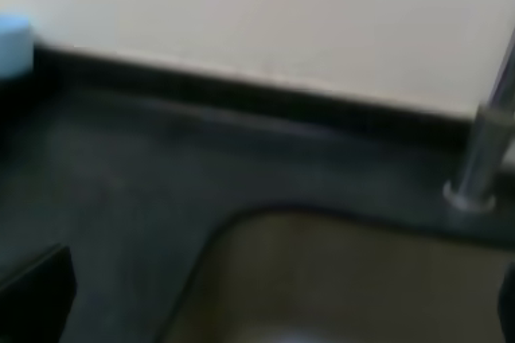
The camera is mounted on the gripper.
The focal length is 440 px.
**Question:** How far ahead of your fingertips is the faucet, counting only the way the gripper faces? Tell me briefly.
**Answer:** 256mm more.

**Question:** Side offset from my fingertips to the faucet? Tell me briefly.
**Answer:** Just about 163mm to the right.

